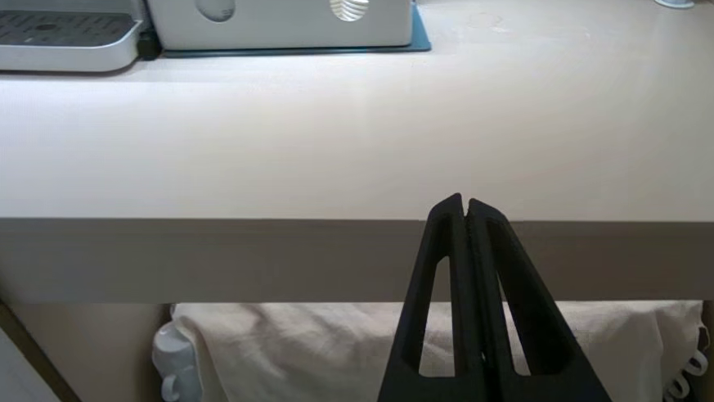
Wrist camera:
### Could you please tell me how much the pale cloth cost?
I can't tell from the photo.

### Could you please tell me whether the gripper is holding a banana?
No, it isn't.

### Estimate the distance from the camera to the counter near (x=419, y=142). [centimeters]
47.4 cm, roughly.

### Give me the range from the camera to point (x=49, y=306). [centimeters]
The depth is 54.5 cm.

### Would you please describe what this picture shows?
A black gripper with closed fingers is in front of a pale countertop with a light-coloured box with round holes near the back, and a pale cloth is visible below the counter's edge.

